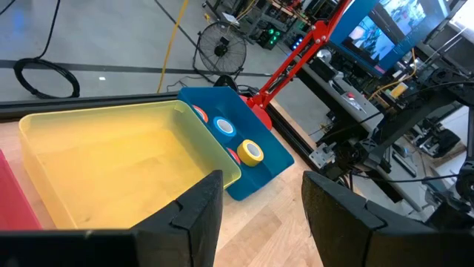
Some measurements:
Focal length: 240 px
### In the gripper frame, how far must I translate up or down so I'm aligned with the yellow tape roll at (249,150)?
down: 0.162m

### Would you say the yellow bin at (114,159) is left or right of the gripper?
left

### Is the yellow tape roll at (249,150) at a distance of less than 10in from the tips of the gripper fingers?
no

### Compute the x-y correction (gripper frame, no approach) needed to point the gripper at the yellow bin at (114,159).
left: 0.201m, down: 0.102m

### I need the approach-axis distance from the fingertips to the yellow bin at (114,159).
0.233m

